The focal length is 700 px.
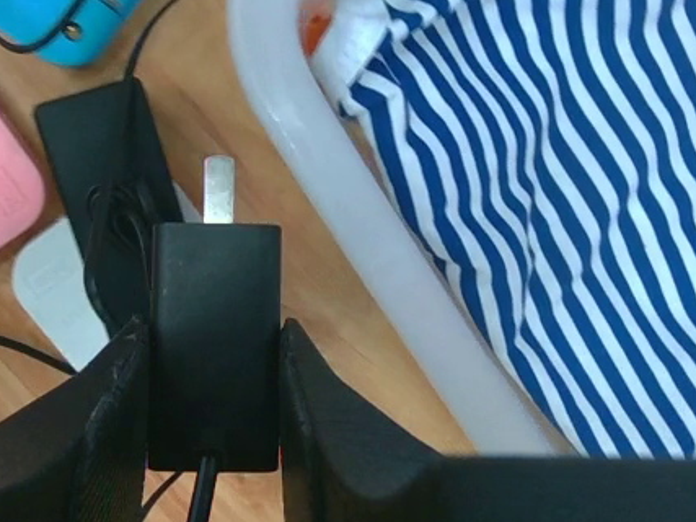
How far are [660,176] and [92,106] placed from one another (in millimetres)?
184

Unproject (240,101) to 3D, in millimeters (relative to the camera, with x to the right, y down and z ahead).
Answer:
(-38, -56, 242)

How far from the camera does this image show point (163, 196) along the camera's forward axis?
7.21 inches

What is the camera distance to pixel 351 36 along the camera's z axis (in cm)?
17.2

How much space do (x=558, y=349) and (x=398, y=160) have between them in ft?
0.330

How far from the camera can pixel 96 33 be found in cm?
20.8

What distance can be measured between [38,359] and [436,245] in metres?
0.143

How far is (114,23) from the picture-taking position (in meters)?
0.211

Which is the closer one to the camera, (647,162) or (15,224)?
(15,224)

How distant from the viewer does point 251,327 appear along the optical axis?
0.134 m

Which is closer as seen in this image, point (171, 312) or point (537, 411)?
point (171, 312)

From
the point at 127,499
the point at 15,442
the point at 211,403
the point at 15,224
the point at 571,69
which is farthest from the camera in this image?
the point at 571,69

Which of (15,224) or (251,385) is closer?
(251,385)

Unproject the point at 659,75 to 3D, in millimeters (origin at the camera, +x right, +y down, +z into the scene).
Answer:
(99, -60, 241)

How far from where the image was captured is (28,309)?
0.218m

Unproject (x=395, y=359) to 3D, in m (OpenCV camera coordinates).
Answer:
(0.017, 0.038, 0.282)

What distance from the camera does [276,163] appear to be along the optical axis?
0.822ft

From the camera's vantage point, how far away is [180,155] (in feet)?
0.785

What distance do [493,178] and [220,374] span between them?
119mm

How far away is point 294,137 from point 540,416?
0.521ft

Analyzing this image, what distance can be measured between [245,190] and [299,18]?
0.113m

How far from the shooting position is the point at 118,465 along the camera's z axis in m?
0.094

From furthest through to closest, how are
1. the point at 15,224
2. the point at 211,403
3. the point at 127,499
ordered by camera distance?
the point at 15,224
the point at 211,403
the point at 127,499
